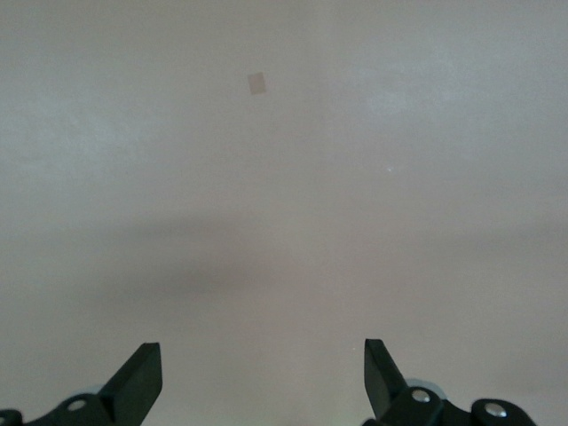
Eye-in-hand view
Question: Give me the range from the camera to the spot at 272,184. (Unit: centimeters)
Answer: Depth: 54.3 cm.

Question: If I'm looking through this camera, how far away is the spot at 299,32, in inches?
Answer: 19.5 in, roughly.

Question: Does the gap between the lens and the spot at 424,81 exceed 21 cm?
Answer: Yes

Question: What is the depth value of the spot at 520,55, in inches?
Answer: Close to 19.5 in.

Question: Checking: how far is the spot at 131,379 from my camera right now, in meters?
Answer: 0.122 m.

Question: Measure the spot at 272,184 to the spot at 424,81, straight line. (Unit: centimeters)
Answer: Estimated: 27.3 cm.

